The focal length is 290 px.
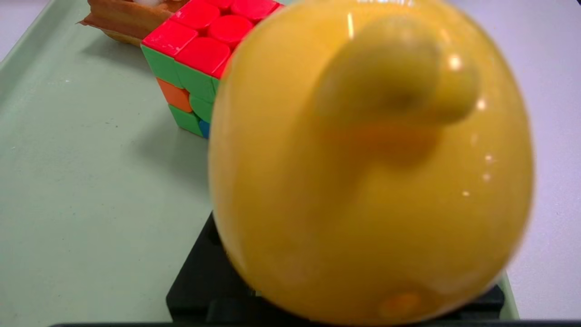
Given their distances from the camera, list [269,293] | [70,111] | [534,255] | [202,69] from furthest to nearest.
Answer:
1. [70,111]
2. [534,255]
3. [202,69]
4. [269,293]

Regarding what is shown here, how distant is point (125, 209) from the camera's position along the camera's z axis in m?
0.146

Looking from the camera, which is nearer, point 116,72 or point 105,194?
point 105,194

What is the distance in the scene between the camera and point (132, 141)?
0.166 m

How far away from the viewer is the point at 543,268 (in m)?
0.141

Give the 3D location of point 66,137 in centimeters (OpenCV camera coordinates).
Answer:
(-12.8, -1.6, 16.5)

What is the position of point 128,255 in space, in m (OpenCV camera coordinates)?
(-0.075, 0.042, 0.136)

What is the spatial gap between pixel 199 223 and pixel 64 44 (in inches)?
6.56

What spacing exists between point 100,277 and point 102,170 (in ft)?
0.185

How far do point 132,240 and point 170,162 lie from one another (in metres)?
0.044

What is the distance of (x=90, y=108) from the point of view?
0.176m

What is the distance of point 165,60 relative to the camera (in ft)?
0.402

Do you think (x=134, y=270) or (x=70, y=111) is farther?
(x=70, y=111)

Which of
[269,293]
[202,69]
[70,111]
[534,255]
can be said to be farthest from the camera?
[70,111]

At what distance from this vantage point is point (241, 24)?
0.130m

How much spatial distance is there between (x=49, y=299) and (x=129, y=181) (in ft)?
0.198

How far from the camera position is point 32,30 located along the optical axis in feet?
0.612

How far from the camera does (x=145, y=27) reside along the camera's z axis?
0.172 metres

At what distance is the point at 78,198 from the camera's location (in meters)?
0.148

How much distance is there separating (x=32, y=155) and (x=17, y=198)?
2.6cm

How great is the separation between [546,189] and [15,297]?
0.269 metres

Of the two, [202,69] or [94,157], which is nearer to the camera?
[202,69]

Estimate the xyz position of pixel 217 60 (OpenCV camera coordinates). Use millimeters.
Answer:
(-29, -43, 119)
